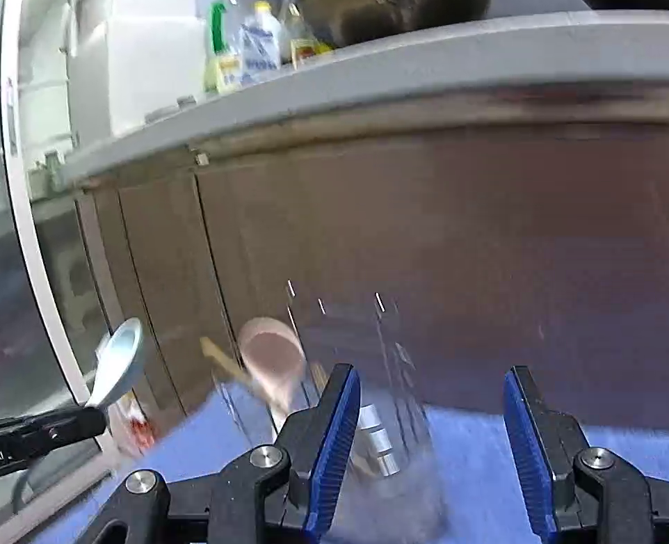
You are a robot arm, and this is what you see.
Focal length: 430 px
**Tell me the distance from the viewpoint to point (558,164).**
It's 26.6 cm away.

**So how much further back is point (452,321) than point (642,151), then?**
Roughly 13.9 cm farther from the camera.

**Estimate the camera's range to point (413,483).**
Depth: 23.8 cm.

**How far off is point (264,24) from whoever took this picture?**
Maybe 73.1 cm.

